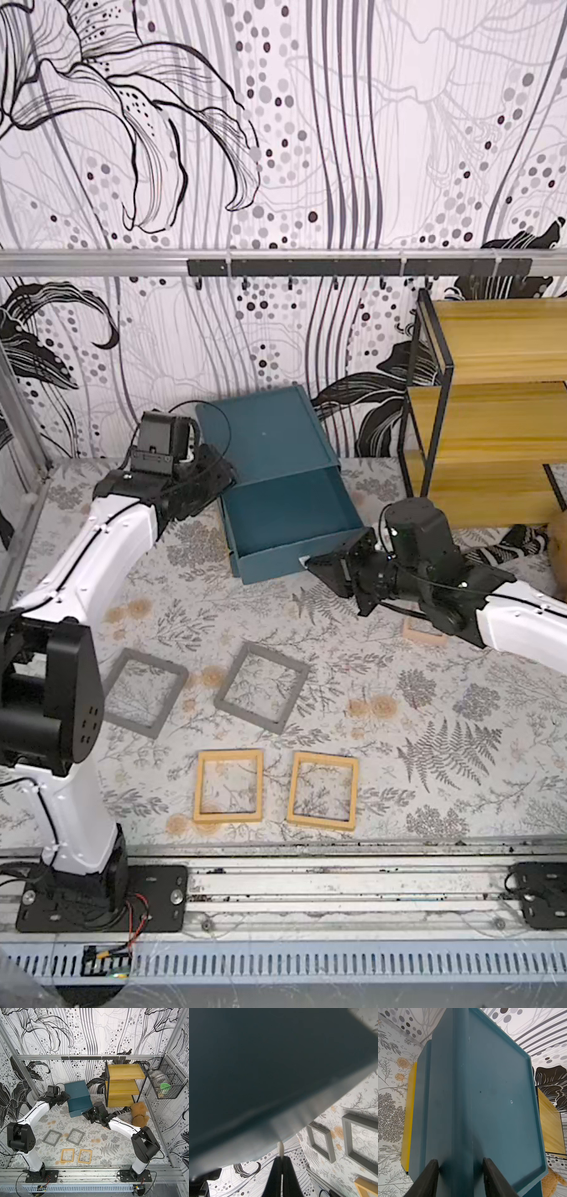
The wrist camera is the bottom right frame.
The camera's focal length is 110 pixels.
Which way, up or down in the wrist camera picture, should the jaws move so they point straight at the chest at (493, 1089)? up
how far away is the chest at (493, 1089) from the camera in this shot
Measure in inches. 5.3
The chest at (493, 1089), left of the hand or right of it? right
